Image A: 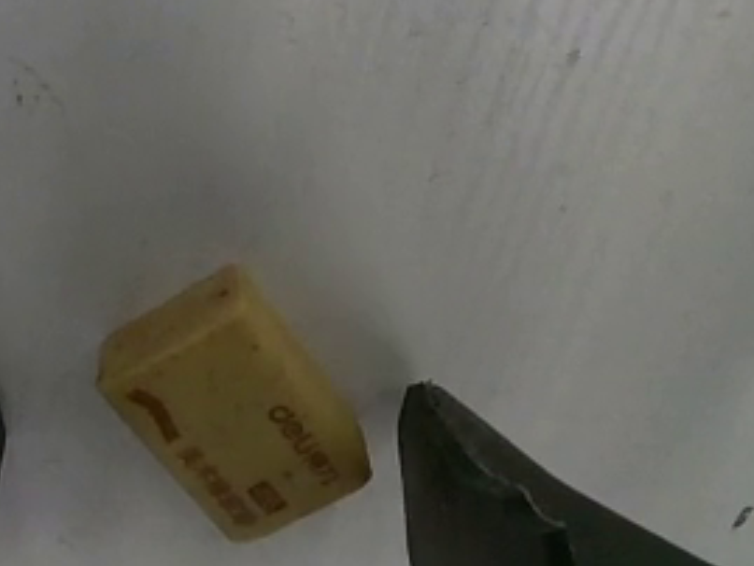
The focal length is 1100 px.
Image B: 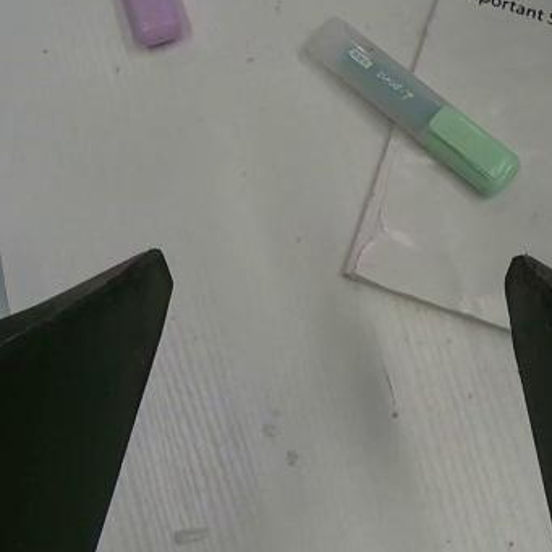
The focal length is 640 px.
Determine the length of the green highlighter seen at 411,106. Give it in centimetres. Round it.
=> 12 centimeters
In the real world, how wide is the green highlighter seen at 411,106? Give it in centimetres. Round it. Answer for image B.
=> 2 centimeters
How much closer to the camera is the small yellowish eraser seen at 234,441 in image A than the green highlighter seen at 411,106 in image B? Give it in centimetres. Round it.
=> 16 centimeters
